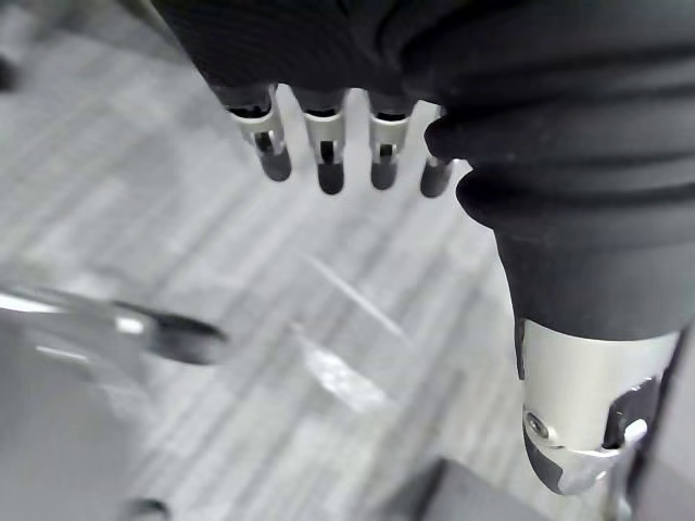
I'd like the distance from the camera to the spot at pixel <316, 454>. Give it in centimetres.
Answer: The depth is 57.8 cm.
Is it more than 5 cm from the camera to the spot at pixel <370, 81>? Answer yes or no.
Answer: Yes.
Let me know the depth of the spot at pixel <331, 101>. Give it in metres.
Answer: About 0.116 m from the camera.
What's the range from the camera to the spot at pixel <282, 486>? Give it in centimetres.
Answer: The camera is 54.9 cm from the spot at pixel <282, 486>.
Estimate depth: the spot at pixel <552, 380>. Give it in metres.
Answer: 0.100 m or so.
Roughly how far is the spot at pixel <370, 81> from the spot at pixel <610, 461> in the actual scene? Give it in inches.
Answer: approx 5.7 in
